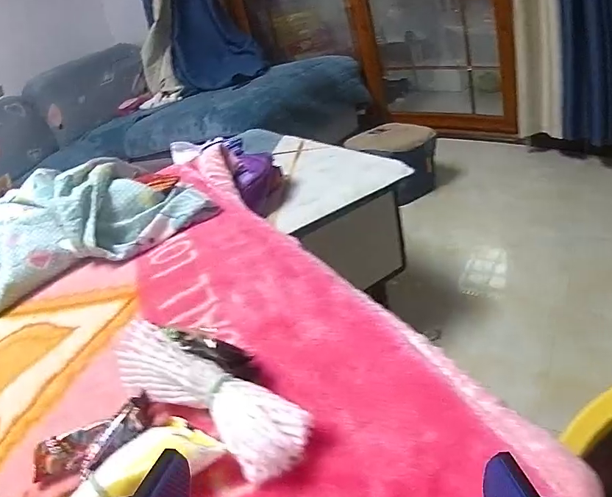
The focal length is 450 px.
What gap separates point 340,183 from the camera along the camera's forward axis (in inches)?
35.59

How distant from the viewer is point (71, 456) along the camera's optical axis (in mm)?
247

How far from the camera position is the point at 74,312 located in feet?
1.44

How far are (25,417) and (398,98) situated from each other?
2560 millimetres

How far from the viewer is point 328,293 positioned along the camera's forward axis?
349 mm

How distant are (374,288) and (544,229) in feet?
2.41

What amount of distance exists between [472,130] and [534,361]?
156.1cm

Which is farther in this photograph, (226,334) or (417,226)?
(417,226)

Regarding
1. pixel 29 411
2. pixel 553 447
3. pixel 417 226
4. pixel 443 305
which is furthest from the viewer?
pixel 417 226

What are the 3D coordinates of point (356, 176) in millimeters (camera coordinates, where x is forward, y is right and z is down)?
(917, 101, -150)

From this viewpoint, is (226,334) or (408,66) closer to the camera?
(226,334)

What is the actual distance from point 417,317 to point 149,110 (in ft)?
6.10

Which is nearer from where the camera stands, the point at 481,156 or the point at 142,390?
the point at 142,390

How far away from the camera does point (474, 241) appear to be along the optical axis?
1373 mm

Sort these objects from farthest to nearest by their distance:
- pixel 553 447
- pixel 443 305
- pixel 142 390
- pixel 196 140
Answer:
pixel 196 140
pixel 443 305
pixel 142 390
pixel 553 447

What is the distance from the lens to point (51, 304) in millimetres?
473

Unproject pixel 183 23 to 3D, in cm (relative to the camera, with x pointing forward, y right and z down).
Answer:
(238.1, -72.5, -136.2)

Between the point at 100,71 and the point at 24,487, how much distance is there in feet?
9.99

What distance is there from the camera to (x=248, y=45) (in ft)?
8.05

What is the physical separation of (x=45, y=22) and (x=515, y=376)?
3482 millimetres

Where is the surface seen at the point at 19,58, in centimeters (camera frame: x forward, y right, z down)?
(246.7, -195.6, -142.3)

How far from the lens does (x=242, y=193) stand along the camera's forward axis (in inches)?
30.82

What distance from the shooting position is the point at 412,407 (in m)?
0.24
